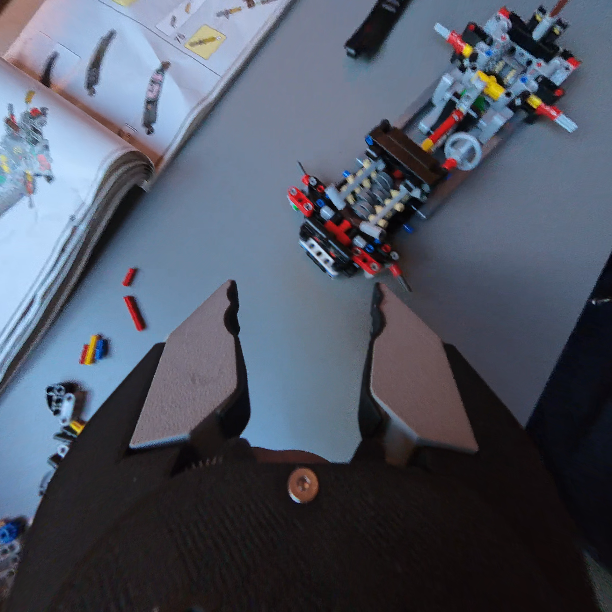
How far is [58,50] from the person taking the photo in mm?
234

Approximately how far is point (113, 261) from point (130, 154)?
0.084 meters

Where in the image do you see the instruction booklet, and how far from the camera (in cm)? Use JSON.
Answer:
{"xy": [83, 116], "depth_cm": 19.4}

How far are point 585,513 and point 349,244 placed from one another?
334 millimetres

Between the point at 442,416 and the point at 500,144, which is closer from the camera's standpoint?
the point at 442,416

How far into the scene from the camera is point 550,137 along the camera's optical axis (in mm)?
209

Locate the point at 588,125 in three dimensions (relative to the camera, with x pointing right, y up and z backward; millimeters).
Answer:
(230, 146, -209)

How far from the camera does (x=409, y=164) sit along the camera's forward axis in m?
0.163

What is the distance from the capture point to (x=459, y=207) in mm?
206

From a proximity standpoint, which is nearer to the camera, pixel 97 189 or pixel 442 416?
pixel 442 416

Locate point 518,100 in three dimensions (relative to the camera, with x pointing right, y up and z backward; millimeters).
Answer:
(159, 154, -192)

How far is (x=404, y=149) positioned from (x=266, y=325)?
15.5 centimetres

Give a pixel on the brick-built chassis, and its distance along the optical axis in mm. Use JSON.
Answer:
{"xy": [414, 172], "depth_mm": 162}

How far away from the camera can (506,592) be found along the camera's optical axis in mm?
38

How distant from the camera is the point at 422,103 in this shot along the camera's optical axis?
21.2 centimetres

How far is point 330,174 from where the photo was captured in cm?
21.5

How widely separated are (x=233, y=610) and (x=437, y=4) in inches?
15.20

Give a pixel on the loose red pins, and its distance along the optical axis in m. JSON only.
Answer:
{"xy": [134, 313], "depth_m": 0.204}

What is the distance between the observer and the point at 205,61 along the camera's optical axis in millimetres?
227

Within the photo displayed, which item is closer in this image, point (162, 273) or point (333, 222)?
point (333, 222)
